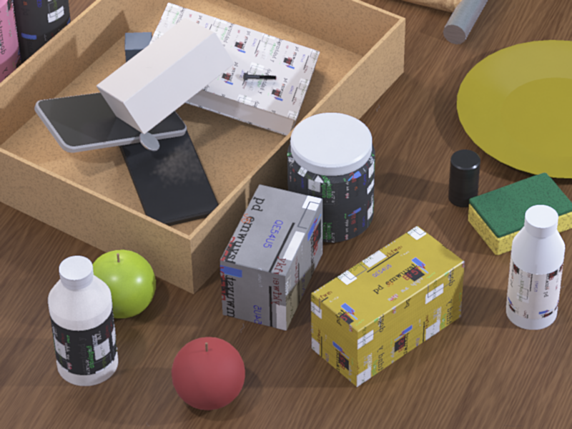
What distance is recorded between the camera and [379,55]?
2093 mm

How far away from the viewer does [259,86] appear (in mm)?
2091

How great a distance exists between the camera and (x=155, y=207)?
6.569ft

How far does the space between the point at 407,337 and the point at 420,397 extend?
5.9 centimetres

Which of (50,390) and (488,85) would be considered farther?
(488,85)

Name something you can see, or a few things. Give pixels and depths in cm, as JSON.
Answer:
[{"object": "phone", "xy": [96, 124], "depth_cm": 202.8}, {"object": "box", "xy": [272, 257], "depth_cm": 185.7}]

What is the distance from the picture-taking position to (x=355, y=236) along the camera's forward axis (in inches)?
77.76

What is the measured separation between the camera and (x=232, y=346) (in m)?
1.82

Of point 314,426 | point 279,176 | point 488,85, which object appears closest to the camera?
point 314,426

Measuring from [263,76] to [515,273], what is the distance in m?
0.40

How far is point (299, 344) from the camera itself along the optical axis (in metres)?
1.88

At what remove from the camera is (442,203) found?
79.43 inches

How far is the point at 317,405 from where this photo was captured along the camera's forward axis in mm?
1826

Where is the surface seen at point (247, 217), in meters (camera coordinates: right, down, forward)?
(-0.038, 0.003, 1.896)

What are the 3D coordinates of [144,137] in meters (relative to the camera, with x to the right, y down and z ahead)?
(-0.146, -0.079, 2.035)

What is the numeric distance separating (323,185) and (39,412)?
0.35 m

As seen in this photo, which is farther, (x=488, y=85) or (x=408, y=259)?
(x=488, y=85)

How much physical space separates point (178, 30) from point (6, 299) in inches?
13.23
